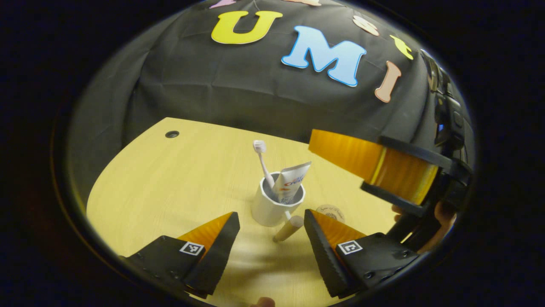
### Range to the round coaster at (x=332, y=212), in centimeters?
approx. 33.1 cm

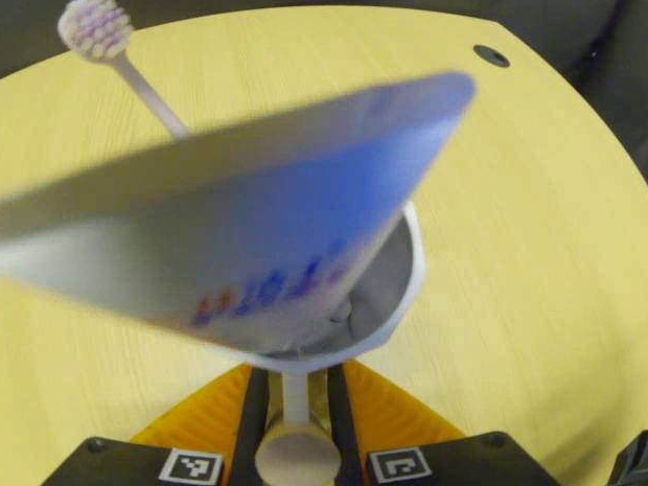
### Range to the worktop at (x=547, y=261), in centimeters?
approx. 23.5 cm

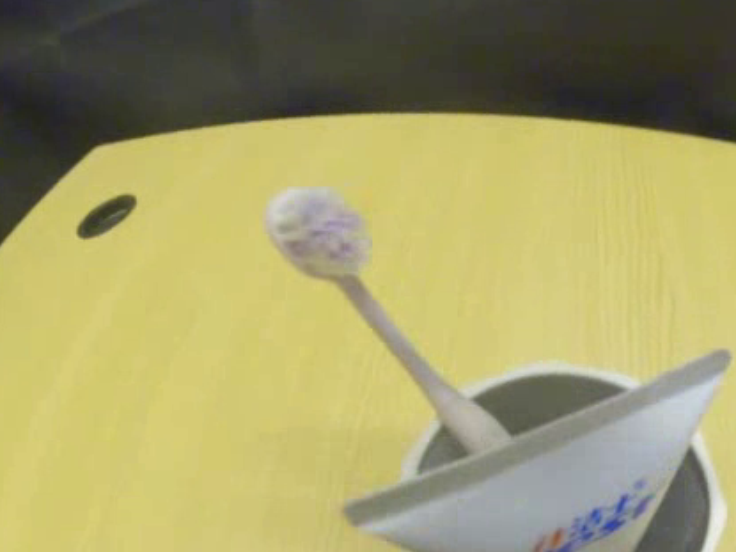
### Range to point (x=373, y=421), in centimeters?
approx. 26.3 cm

